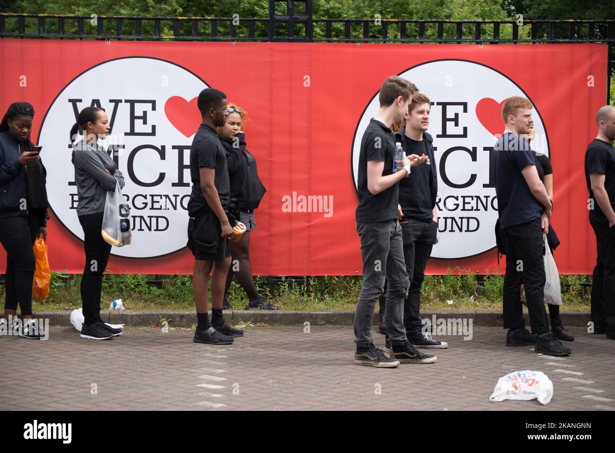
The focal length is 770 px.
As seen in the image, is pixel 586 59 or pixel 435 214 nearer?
pixel 435 214

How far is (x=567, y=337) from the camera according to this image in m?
7.23

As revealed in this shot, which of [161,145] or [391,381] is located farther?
[161,145]

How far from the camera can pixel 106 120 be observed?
7.09 metres

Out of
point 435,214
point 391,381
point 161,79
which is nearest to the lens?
point 391,381

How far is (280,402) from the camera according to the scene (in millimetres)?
5090

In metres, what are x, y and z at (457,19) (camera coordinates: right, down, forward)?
(2.35, -3.24, 11.96)

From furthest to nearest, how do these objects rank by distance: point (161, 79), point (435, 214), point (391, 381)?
point (161, 79)
point (435, 214)
point (391, 381)

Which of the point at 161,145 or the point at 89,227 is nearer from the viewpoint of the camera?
the point at 89,227

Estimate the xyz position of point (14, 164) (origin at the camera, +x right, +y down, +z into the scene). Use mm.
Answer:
(-2684, -563, 7008)

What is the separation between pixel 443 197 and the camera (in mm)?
8430

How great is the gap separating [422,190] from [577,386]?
2.08 m

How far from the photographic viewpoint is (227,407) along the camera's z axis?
16.3ft

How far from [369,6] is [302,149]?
4251mm

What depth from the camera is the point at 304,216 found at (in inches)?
329

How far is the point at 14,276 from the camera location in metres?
7.36

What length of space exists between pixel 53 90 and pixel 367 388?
500 cm

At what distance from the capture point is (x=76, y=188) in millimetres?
7785

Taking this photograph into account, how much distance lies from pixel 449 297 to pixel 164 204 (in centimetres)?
332

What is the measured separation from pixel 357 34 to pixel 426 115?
5.07 meters

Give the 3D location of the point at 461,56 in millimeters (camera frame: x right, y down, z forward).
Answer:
(1684, -1862, 8367)

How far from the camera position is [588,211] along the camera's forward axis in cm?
849

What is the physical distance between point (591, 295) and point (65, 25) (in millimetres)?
10226
